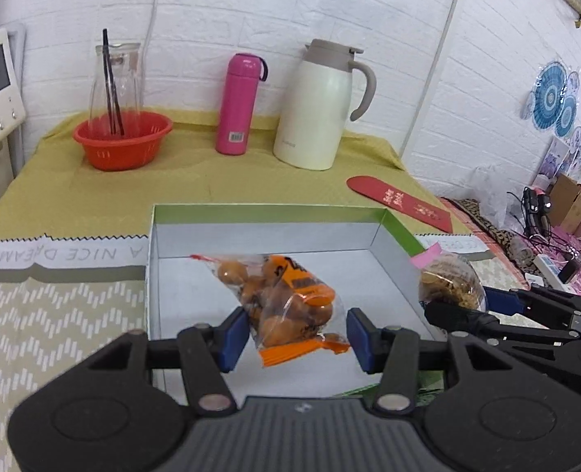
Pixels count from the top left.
Tell me how far into the scene point (129, 189) sits, measured from the camera. I need it in inches. Reply in plain English.
=> The distance between the lens and point (129, 189) is 16.2 inches.
Tell me how far into the scene point (433, 35) sits, measured from the camera. I need it in inches. Reply in plain English.
=> The distance between the lens and point (433, 35) is 23.4 inches.
Tell me how far into the scene point (288, 103) sits, measured from the camera. I need it in inches. Reply in plain English.
=> The distance between the lens and point (288, 103) is 22.5 inches.
Tell me how far into the scene point (89, 150) sits, measured from the camera. I need it in inches. Reply in plain English.
=> The distance between the lens and point (89, 150) is 16.1 inches.
Tell me how far into the scene point (242, 124) sits, measured from the camera. I need it in inches. Reply in plain English.
=> The distance between the lens and point (242, 124) is 22.0 inches.
Tell me how far into the scene point (217, 116) sits, measured from the camera. I need it in inches. Reply in plain English.
=> The distance between the lens and point (217, 116) is 23.4 inches.
camera to point (492, 107) distance pls
I need it in inches. Reply in plain English.
=> From where the picture was taken, point (492, 107) is about 30.5 inches away.
